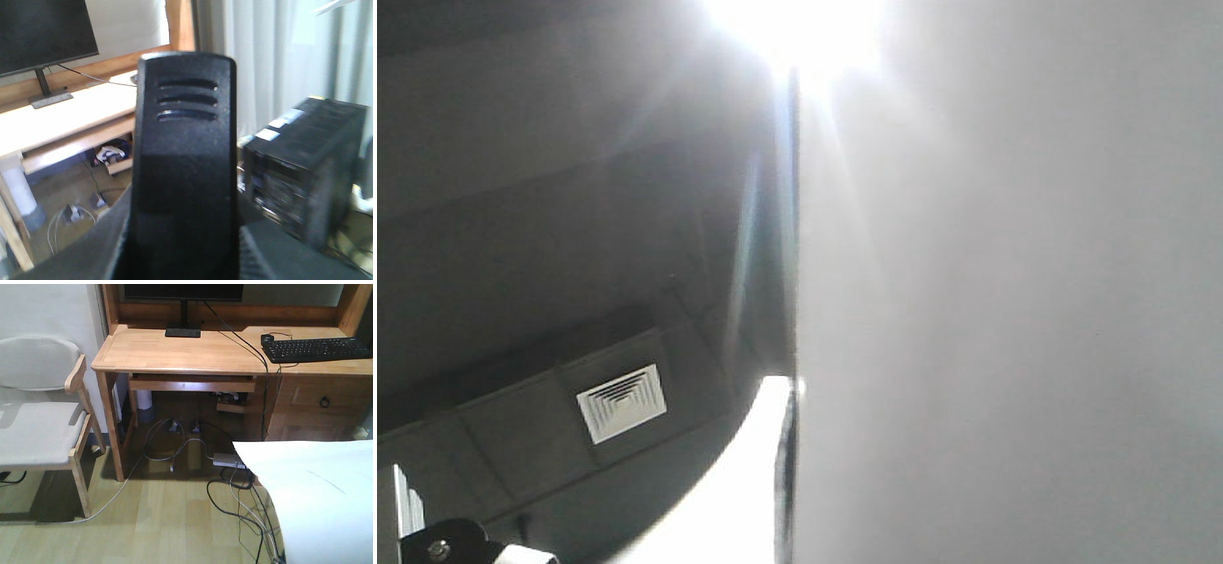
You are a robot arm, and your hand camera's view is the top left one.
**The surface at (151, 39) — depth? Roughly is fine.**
219 centimetres

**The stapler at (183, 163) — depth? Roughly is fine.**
9 centimetres

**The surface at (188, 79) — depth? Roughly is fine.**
10 centimetres

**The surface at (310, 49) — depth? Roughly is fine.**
142 centimetres

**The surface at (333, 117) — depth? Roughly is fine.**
113 centimetres

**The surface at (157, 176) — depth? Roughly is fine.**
9 centimetres

